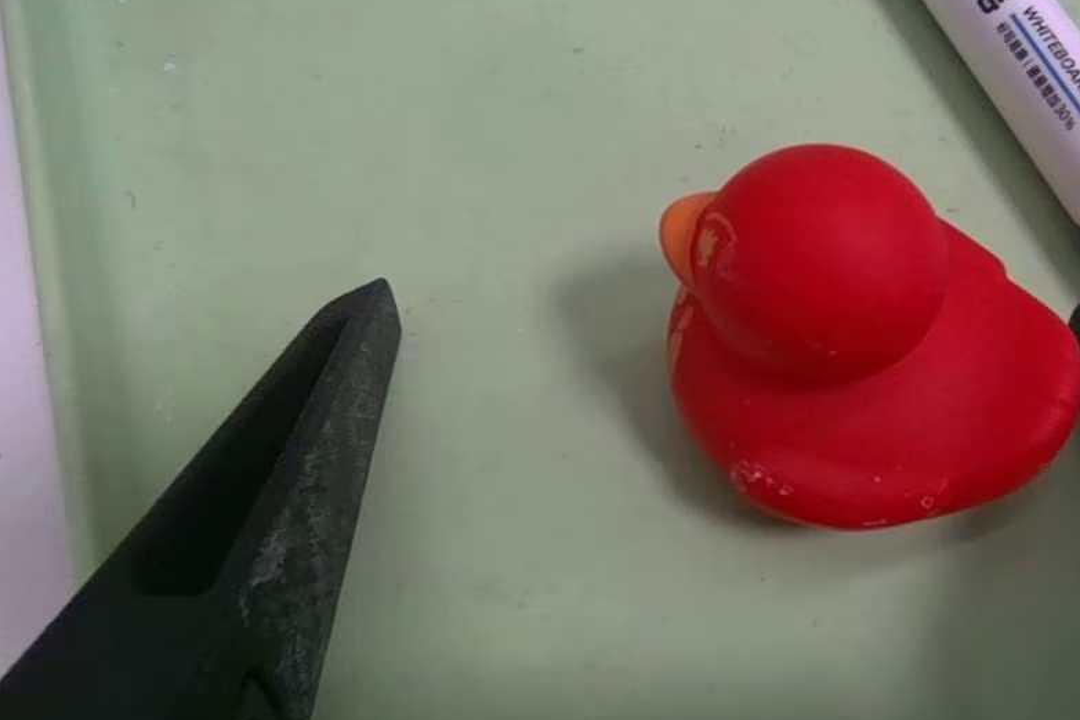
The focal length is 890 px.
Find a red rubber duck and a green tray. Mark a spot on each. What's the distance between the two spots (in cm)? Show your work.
Red rubber duck: at (873, 369), depth: about 10.1 cm
Green tray: at (388, 65), depth: about 14.5 cm
Difference in the image plane: about 8.4 cm
Depth difference = 14.5 - 10.1 = 4.4 cm
Distance = sqrt(difference in the image plane^2 + depth difference^2) = sqrt(8.4^2 + 4.4^2) = 9.5 cm
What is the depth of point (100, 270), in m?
0.13
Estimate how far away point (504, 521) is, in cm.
11.9
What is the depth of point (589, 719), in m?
0.11
